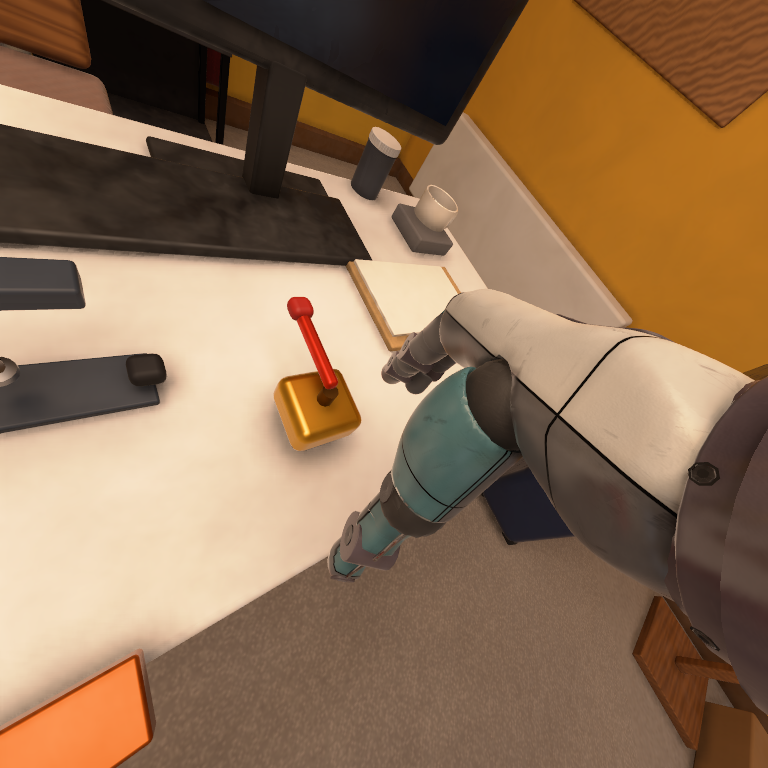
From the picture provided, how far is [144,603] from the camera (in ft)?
0.799

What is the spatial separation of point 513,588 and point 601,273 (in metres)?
1.626

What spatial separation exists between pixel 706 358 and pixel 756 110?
2054 millimetres

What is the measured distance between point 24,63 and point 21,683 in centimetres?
131.7

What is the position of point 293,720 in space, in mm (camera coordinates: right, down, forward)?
(-228, 846, 766)

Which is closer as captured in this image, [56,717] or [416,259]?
[56,717]

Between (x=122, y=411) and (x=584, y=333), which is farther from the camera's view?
(x=122, y=411)

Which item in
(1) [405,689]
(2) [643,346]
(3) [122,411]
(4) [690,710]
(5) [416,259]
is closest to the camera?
(2) [643,346]

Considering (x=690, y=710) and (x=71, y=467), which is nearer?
(x=71, y=467)

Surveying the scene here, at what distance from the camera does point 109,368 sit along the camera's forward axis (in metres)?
0.300

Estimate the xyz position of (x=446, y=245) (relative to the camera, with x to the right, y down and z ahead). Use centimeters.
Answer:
(15.3, -33.9, 74.6)

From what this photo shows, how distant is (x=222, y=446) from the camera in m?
0.325

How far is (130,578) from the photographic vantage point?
246mm

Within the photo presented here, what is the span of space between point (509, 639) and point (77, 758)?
1.382 meters

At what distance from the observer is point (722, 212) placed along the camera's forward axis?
1.287 metres

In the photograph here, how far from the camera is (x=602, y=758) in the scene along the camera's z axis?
3.602 feet

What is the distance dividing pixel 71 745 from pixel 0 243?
438 mm

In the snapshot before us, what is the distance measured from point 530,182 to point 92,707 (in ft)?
7.930

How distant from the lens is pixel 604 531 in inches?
2.53

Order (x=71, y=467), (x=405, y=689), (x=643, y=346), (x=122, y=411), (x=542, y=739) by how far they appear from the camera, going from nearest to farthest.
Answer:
1. (x=643, y=346)
2. (x=71, y=467)
3. (x=122, y=411)
4. (x=405, y=689)
5. (x=542, y=739)

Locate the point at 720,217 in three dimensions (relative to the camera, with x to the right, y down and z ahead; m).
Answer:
(1.430, -0.707, 1.294)

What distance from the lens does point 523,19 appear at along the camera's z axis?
5.623 feet

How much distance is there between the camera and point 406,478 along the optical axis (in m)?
0.113
